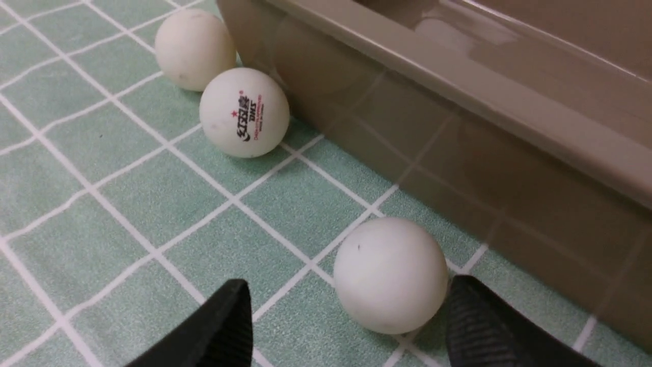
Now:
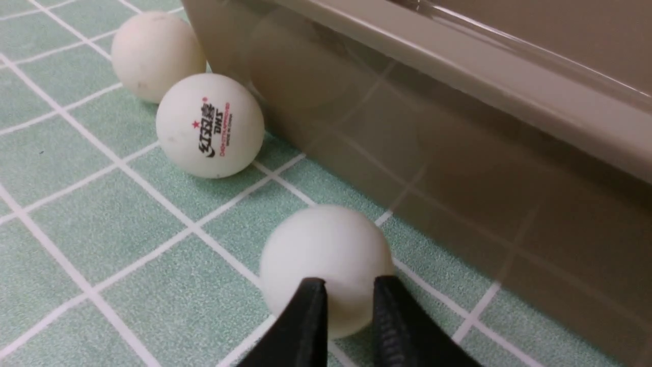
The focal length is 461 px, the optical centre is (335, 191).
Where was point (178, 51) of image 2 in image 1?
[213, 46]
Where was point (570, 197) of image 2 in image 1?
[534, 177]
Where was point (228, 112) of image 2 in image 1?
[260, 102]
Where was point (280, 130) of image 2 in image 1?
[303, 114]
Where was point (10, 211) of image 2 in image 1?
[82, 187]
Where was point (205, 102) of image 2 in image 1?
[241, 94]
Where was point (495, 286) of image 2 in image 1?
[483, 247]
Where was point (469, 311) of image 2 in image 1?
[461, 267]
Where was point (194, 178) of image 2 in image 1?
[231, 157]
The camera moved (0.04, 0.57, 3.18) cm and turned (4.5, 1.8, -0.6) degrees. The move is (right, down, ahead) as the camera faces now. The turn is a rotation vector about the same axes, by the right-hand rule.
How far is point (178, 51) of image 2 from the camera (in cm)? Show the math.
Match in image 1: (213, 46)
Lens distortion: small
Corrected for the turn = (213, 46) rotated by (-4.5, -1.8, 0.6) degrees = (201, 83)
Parallax in y = 83 − 51 = 32 px
Pixels from centre = 83 − 191 = -108 px
Depth = (focal length × move down − pixels from centre × move ahead) / parallax = (461 × 0.57 − (-108) × 3.18) / 32 = (262.77 − (-343.44)) / 32 = 606.21 / 32 = 18.9 cm
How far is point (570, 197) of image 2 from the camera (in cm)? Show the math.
Match in image 1: (534, 177)
Lens distortion: small
Corrected for the turn = (534, 177) rotated by (-4.5, -1.8, 0.6) degrees = (517, 215)
Parallax in x = 517 − 570 = -53 px
Pixels from centre = 517 − 335 = 182 px
Depth = (focal length × move right − pixels from centre × move ahead) / parallax = (461 × 0.04 − 182 × 3.18) / (-53) = (18.44 − 578.76) / (-53) = -560.32 / (-53) = 10.6 cm
